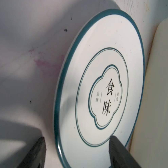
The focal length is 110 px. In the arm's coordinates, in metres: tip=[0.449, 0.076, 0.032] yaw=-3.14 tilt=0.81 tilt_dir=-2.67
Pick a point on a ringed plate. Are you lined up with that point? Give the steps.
Ringed plate: at (101, 76)
Going straight down, the gripper lands at: (67, 135)
Error right in the picture ≈ 0.059 m
Error up in the picture ≈ 0.042 m
Picture right, in the arm's axes = (cos(yaw), sin(yaw)) = (cos(-3.14), sin(-3.14)) = (-1.000, -0.002)
Picture up, in the arm's axes = (-sin(yaw), cos(yaw)) = (0.002, -1.000)
Move = error right × picture right + error up × picture up = 0.059 × (-1.000, -0.002) + 0.042 × (0.002, -1.000) = (-0.059, -0.042) m
Target = tip + move = (0.449, 0.076) + (-0.059, -0.042) = (0.390, 0.034) m
Distance to move = √((-0.059)² + (-0.042)²) = 0.072 m
Lined up (within 0.02 m)? 0.072 ≥ 0.02, so no
